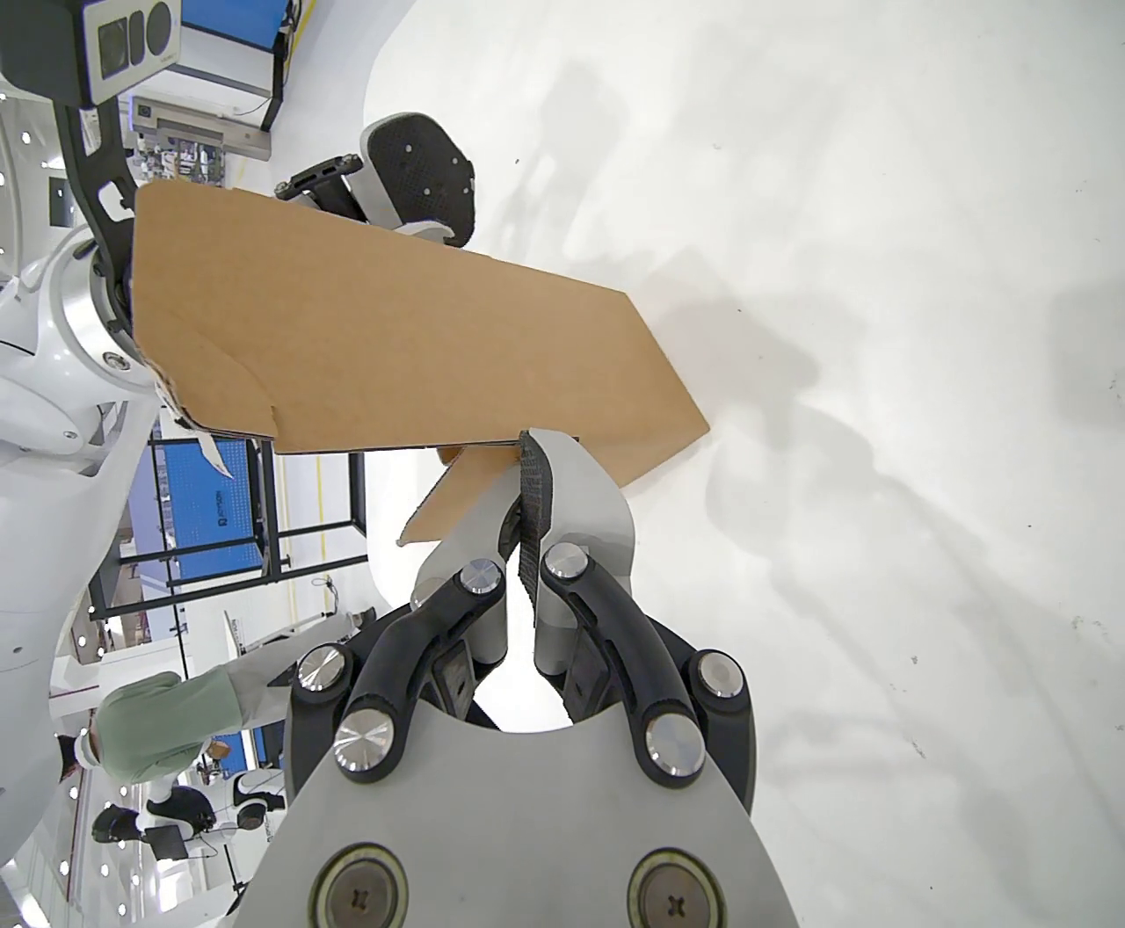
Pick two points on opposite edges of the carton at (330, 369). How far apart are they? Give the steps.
Physical size ≈ 17.2 cm
Endpoints: (133, 316), (666, 459)
Size in the image = √((666 - 133)² + (459 - 316)²) = 552 px
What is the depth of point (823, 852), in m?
0.148
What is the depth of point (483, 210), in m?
0.285
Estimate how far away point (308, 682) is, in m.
0.070
